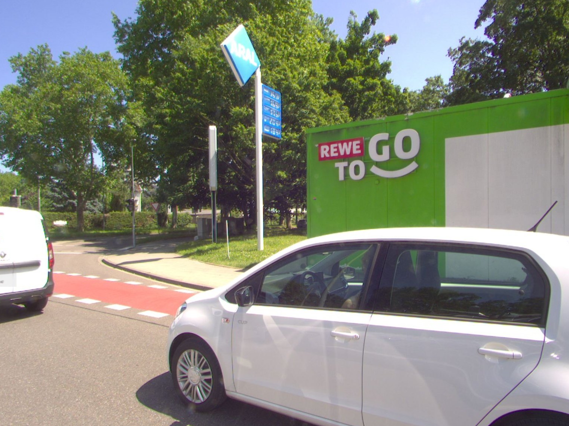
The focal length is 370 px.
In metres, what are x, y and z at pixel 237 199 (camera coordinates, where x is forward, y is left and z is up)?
(27.12, 3.38, 0.95)

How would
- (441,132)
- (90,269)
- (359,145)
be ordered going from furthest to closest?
1. (90,269)
2. (359,145)
3. (441,132)

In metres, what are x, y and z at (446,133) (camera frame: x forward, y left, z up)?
(8.35, -3.69, 1.74)

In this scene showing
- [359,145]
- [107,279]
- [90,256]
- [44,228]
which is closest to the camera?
[44,228]

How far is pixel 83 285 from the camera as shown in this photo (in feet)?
30.2

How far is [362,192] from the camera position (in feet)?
31.0

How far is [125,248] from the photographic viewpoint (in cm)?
2280

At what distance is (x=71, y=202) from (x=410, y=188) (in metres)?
59.1

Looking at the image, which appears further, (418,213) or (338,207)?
(338,207)

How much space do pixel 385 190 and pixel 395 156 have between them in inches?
33.0

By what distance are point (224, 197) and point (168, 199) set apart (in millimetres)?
6093

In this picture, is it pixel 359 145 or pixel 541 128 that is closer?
pixel 541 128

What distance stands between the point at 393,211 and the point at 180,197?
15732 millimetres

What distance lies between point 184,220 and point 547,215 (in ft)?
217

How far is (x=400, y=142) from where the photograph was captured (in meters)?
8.82

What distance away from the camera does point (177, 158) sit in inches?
853

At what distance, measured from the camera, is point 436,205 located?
27.8ft

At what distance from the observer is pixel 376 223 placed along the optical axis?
9266 millimetres

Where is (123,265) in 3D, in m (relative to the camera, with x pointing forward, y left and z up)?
(12.50, 5.46, -1.74)

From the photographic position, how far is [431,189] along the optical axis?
853 centimetres

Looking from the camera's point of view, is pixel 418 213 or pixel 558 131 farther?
pixel 418 213

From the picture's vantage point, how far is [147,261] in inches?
531

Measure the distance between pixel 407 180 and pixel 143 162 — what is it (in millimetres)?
40023
